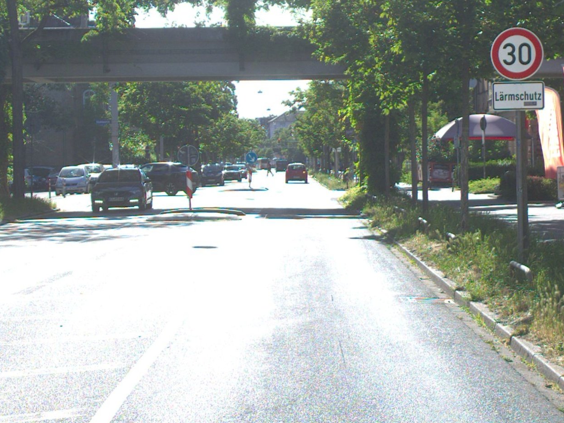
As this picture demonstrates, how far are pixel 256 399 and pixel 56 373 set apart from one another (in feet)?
5.76

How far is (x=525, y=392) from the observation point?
11.1 m

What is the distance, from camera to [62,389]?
10741mm

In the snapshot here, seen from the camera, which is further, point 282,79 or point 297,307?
point 282,79

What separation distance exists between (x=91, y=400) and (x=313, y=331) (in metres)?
4.96

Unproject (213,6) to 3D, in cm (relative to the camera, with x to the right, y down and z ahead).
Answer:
(-265, -789, 6029)

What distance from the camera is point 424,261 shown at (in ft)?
81.8

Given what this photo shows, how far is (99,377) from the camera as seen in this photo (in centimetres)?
1129

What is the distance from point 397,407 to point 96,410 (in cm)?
200

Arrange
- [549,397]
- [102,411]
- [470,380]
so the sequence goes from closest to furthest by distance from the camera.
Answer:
[102,411]
[549,397]
[470,380]

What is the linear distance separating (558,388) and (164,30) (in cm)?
4485

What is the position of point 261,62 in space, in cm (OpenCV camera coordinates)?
(-74, -527, 5569)

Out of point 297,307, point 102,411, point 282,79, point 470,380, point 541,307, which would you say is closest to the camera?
point 102,411

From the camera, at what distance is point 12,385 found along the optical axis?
10.8 meters

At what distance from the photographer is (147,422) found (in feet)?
30.9

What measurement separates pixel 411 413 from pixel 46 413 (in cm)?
230

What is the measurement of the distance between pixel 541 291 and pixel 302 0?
148 feet

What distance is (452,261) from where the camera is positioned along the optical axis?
22.5 meters

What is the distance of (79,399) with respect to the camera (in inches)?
409

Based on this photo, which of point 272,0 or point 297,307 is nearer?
point 297,307

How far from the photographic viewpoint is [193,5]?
197ft

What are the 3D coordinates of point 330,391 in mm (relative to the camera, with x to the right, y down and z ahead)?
(341, 1245, 10892)

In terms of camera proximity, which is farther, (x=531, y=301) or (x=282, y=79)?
(x=282, y=79)
